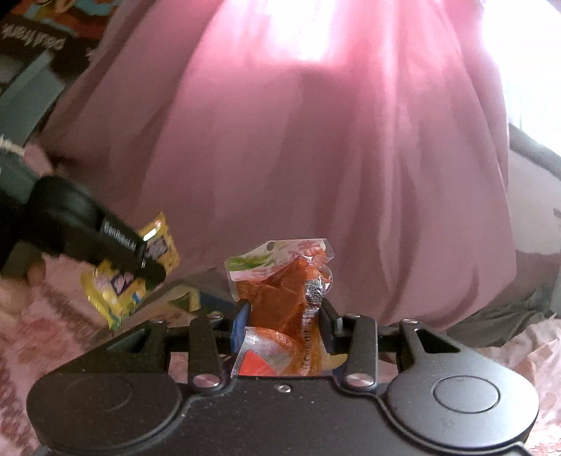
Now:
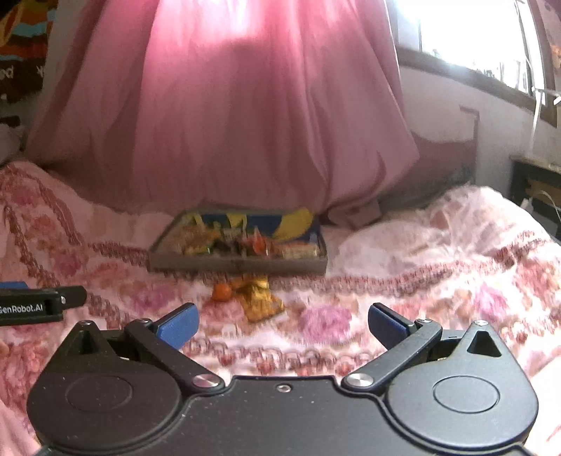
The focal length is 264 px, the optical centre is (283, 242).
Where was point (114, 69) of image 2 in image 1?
[157, 67]
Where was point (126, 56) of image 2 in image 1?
[174, 56]
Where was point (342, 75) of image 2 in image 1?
[443, 136]
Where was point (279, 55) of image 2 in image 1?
[364, 88]
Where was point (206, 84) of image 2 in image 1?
[258, 110]
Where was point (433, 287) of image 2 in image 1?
out of view
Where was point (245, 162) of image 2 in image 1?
[283, 229]
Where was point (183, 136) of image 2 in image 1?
[211, 171]
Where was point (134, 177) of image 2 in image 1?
[143, 206]
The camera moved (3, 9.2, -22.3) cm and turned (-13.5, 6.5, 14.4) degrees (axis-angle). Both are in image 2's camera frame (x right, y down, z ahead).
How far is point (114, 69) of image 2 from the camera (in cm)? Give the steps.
In image 1: (157, 67)
Lens distortion: too large to triangulate
Estimated depth: about 63.8 cm
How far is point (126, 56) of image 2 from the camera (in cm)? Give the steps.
In image 1: (174, 56)
Lens distortion: too large to triangulate
Estimated depth: about 63.4 cm
